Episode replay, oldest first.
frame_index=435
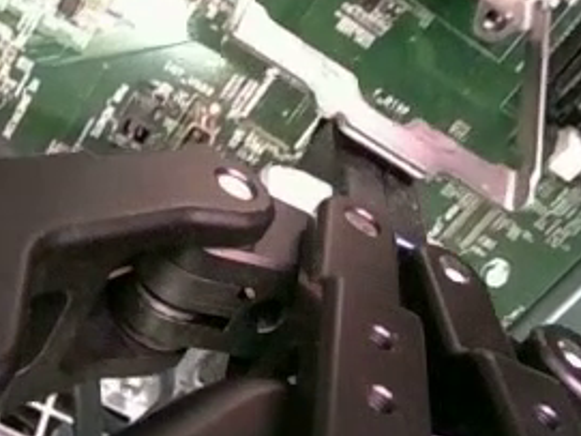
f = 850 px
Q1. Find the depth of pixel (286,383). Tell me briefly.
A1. Somewhere near 90mm.

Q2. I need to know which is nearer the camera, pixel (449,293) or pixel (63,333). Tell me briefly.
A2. Going with pixel (63,333).

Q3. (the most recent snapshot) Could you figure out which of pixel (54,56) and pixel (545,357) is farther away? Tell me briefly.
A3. Pixel (54,56) lies farther out.

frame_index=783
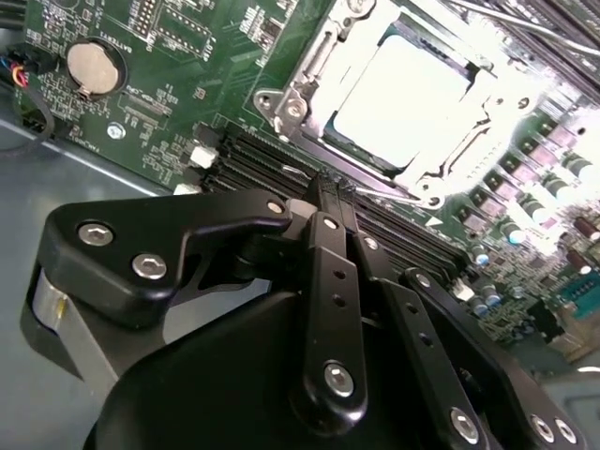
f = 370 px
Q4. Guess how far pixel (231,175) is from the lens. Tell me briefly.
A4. Roughly 173mm.

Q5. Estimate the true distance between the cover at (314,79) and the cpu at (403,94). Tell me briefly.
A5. ~36mm

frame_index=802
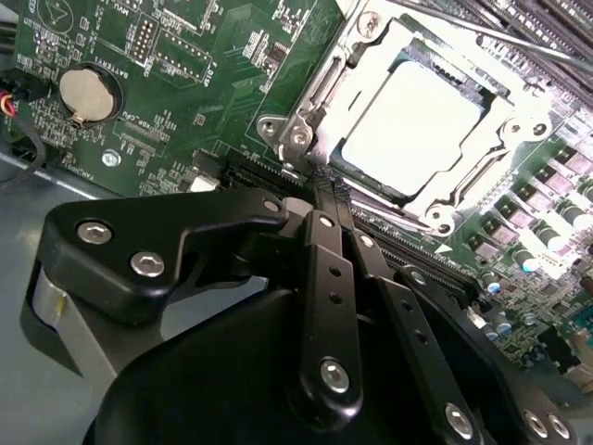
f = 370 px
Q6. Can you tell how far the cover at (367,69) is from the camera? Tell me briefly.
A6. 130mm, roughly.

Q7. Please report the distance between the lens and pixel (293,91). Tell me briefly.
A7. 141mm from the camera.

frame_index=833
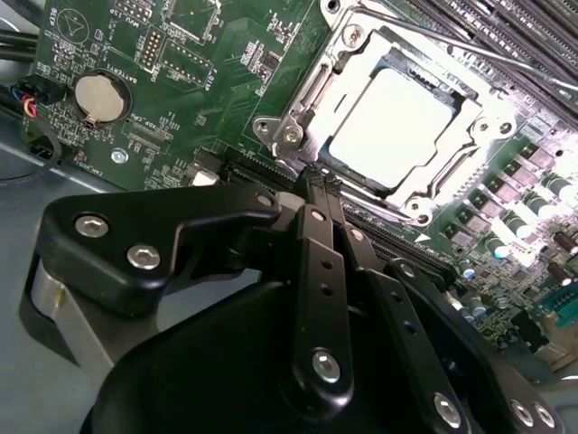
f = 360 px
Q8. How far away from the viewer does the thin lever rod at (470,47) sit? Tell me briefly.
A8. It's 142mm away.

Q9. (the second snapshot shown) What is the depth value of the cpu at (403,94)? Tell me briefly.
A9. Around 148mm.

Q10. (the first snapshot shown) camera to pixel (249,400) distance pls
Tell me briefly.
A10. Somewhere near 86mm.

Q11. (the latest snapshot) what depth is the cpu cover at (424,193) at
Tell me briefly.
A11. Approximately 175mm.

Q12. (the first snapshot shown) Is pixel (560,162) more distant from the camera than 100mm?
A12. yes

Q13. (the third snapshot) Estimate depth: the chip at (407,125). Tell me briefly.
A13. It's roughly 139mm from the lens.

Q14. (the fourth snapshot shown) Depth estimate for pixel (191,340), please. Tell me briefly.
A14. It's about 64mm away.

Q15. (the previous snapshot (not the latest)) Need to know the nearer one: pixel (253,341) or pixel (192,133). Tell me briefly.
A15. It looks like pixel (253,341) is nearer.

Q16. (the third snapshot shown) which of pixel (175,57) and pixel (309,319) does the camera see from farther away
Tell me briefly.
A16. The more distant is pixel (175,57).

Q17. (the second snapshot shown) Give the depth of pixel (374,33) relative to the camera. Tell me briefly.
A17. That's 137mm.

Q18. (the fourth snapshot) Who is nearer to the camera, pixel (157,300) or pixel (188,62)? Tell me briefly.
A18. Pixel (157,300), it seems.

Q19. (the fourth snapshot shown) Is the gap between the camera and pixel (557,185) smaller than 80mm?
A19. no

